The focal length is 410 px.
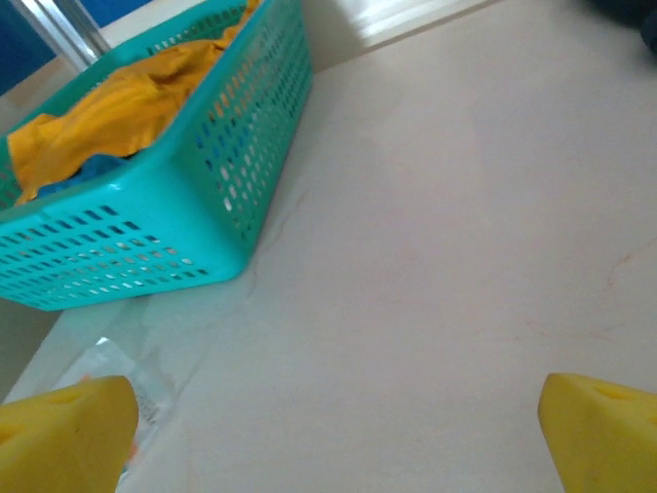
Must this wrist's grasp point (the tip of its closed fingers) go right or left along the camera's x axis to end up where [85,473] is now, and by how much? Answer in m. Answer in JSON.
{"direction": "left", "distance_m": 0.049}

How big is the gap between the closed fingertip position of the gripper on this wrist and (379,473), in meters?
0.073

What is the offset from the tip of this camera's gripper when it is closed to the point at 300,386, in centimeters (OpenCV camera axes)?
(-1.5, 3.0, 9.1)

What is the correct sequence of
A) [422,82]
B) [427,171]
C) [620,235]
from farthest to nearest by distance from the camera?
[422,82] > [427,171] > [620,235]

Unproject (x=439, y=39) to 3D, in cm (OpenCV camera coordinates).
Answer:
(10.5, -19.6, 38.1)

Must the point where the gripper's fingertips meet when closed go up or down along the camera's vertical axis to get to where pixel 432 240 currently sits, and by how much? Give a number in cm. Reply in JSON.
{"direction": "up", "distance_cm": 3.8}

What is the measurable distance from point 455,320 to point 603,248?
70mm

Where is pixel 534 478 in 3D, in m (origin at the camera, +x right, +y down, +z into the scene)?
(0.065, 0.074, 0.127)

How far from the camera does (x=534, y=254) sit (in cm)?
18.2

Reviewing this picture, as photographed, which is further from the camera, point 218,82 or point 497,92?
point 497,92

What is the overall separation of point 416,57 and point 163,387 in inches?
13.57

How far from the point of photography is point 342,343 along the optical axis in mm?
191

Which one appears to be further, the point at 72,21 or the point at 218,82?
the point at 72,21

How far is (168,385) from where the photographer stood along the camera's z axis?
0.217 metres

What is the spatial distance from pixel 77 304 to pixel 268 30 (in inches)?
9.49

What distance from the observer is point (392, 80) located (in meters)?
0.361

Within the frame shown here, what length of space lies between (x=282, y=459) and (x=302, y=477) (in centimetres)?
1.2

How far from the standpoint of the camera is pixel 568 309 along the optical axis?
159 millimetres

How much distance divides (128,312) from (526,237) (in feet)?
0.832

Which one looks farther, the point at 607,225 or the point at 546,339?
the point at 607,225

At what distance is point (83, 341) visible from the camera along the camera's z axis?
27.7cm

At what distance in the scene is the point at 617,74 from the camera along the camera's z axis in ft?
0.801

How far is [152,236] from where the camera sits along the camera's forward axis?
21.2 cm

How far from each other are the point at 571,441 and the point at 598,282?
0.102m

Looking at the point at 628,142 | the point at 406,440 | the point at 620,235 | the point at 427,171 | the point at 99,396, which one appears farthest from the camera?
the point at 427,171

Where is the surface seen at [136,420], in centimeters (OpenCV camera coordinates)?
(-4.6, 4.2, 9.6)

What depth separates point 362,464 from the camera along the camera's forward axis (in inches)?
5.93
